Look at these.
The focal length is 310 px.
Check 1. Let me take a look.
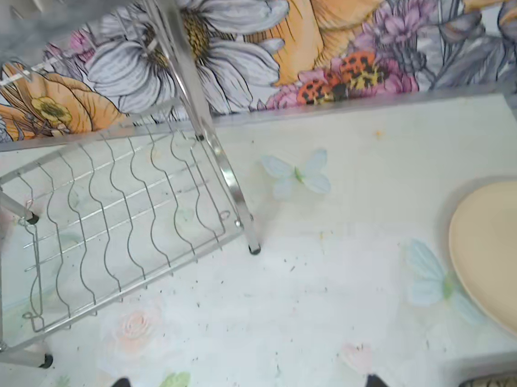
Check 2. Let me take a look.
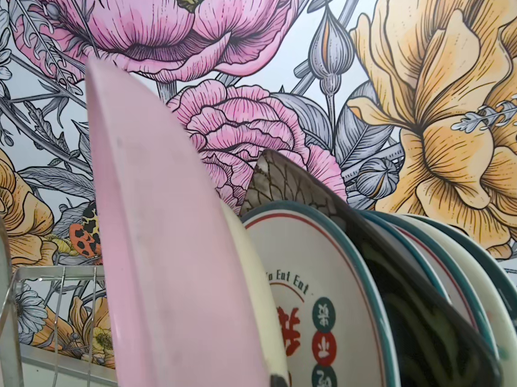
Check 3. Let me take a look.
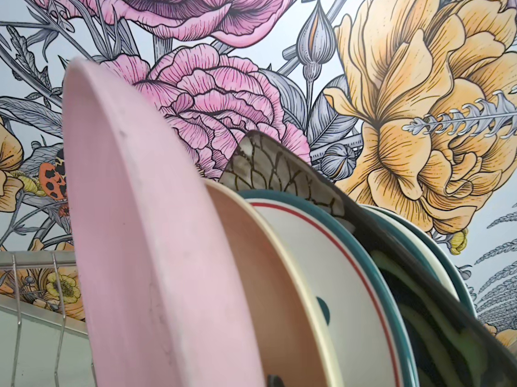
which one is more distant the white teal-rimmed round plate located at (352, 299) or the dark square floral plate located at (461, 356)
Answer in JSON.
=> {"result": "white teal-rimmed round plate"}
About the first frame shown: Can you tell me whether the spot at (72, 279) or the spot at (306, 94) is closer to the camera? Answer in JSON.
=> {"result": "spot at (72, 279)"}
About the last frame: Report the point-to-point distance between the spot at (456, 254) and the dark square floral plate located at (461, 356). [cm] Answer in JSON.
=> {"result_cm": 47.9}
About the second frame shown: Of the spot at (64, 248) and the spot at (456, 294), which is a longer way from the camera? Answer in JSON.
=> {"result": "spot at (64, 248)"}
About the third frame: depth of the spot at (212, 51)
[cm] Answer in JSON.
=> {"result_cm": 38.8}
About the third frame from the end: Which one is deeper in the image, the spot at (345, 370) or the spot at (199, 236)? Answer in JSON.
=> {"result": "spot at (199, 236)"}
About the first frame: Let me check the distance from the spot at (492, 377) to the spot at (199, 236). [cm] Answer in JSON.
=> {"result_cm": 37.0}
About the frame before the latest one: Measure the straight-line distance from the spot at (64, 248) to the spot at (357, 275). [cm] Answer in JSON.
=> {"result_cm": 45.4}
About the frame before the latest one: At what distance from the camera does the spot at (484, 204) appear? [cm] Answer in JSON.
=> {"result_cm": 39.4}
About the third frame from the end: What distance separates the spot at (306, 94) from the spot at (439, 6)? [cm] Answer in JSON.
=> {"result_cm": 21.3}
